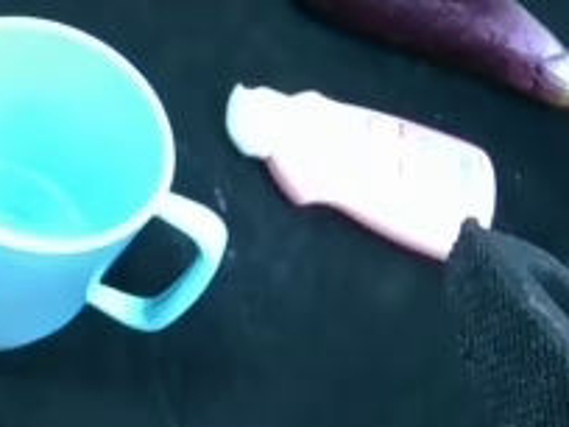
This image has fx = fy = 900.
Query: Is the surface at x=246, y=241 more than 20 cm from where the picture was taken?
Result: yes
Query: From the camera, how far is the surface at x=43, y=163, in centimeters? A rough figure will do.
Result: approx. 31 cm
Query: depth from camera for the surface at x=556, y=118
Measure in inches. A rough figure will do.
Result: approx. 20 in
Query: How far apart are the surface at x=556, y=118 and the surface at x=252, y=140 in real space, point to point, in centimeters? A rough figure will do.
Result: approx. 19 cm
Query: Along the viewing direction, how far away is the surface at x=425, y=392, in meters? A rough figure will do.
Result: approx. 0.38 m
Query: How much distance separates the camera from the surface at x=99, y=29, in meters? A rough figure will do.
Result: approx. 0.40 m
